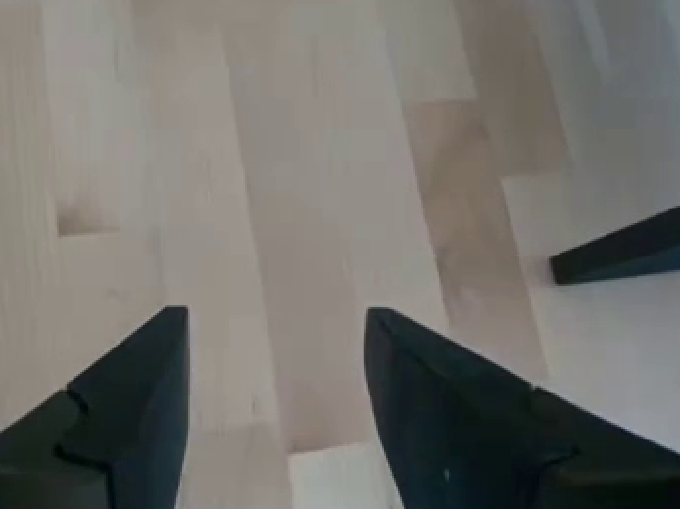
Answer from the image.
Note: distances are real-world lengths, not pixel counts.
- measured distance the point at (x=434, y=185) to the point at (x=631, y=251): 9.8 cm
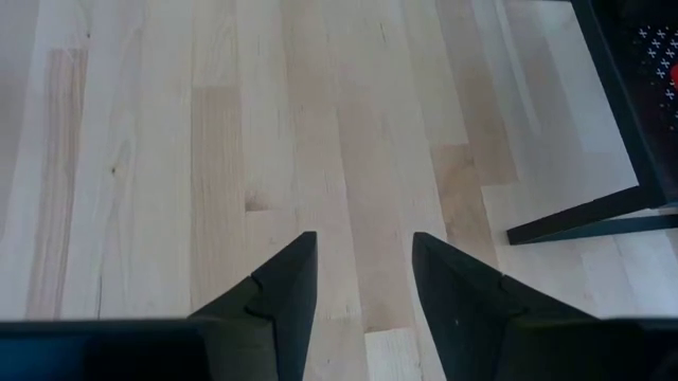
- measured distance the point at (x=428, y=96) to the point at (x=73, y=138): 34.7 cm
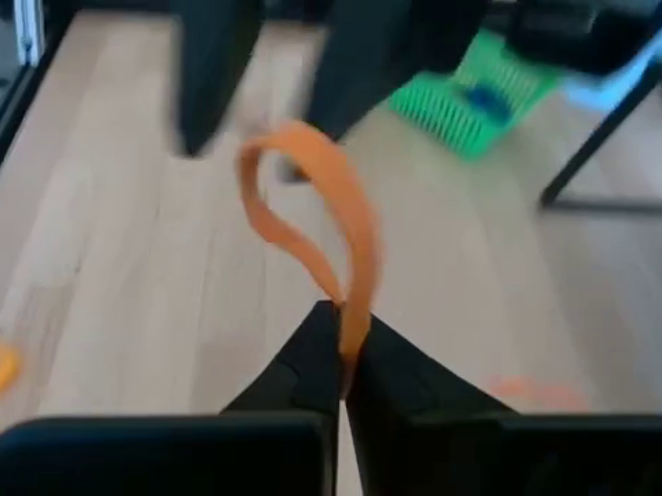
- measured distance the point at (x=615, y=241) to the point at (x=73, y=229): 46.5 cm
